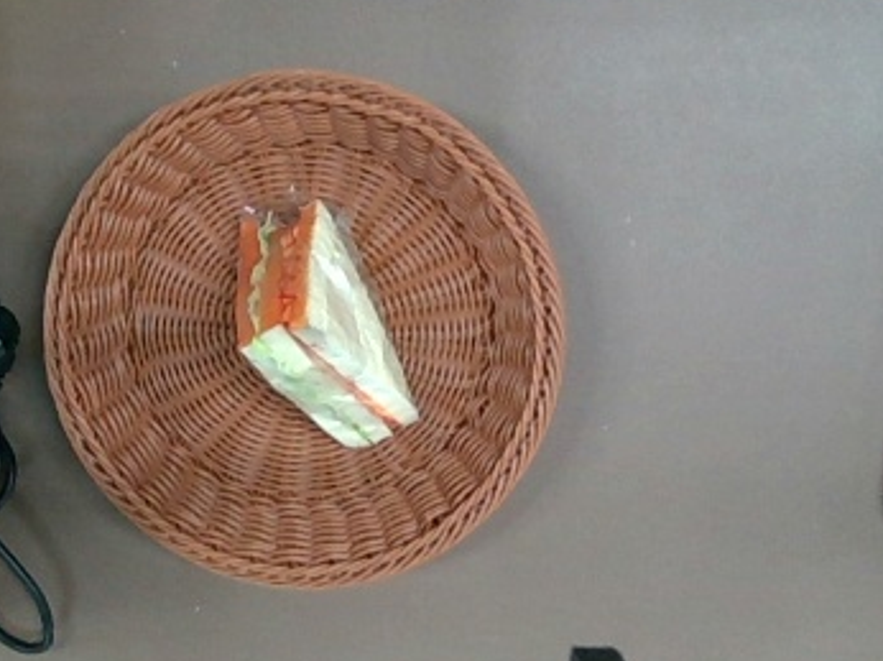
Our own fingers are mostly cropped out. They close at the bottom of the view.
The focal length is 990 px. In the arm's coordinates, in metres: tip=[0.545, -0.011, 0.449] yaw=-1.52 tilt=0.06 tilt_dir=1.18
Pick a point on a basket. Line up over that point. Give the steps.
Basket: pixel (149, 458)
Where the gripper would land: (369, 344)
Error right in the picture ~ -0.135 m
Error up in the picture ~ -0.076 m
Picture right, in the arm's axes = (cos(yaw), sin(yaw)) = (cos(-1.52), sin(-1.52)) = (0.051, -0.999)
Picture up, in the arm's axes = (-sin(yaw), cos(yaw)) = (0.999, 0.051)
Move = error right * picture right + error up * picture up = -0.135 * (0.051, -0.999) + (-0.076) * (0.999, 0.051) = (-0.083, 0.131) m
Target = tip + move = (0.545, -0.011) + (-0.083, 0.131) = (0.462, 0.120) m
Distance to move = sqrt((-0.083)**2 + 0.131**2) = 0.155 m
Already lined up (within 0.02 m)? 0.155 >= 0.02, so no
